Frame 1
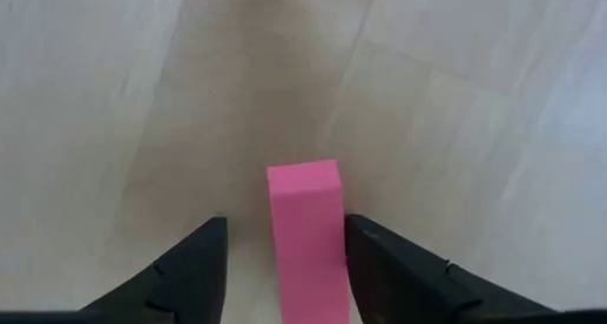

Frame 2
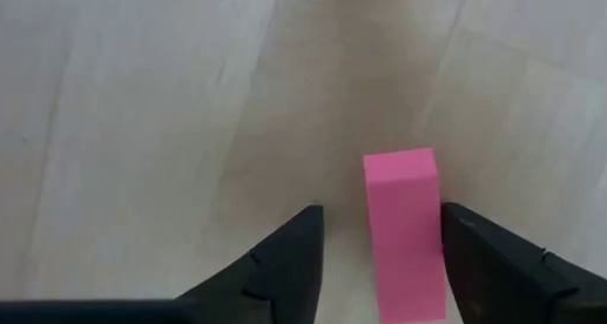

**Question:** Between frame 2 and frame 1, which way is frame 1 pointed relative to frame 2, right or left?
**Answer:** right

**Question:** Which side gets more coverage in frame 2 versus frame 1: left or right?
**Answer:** left

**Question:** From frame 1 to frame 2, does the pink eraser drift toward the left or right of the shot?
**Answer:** right

